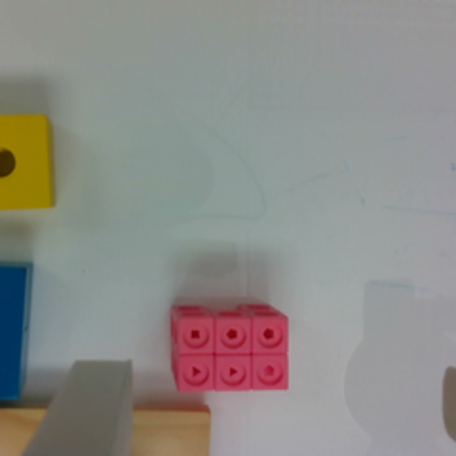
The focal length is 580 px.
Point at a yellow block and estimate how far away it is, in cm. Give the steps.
Pixel: (2, 170)
Opposite edges: (0, 117), (2, 208)
Size in pixels = √((2 - 0)² + (208 - 117)²) = 91 px
Actual size ≈ 4.8 cm
Distance from the camera = focal length × actual size / size in pixels = 580 × 4.8 / 91 = 30.6 cm
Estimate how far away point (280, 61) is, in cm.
34.5
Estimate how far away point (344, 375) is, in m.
0.353
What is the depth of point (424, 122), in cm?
35.2
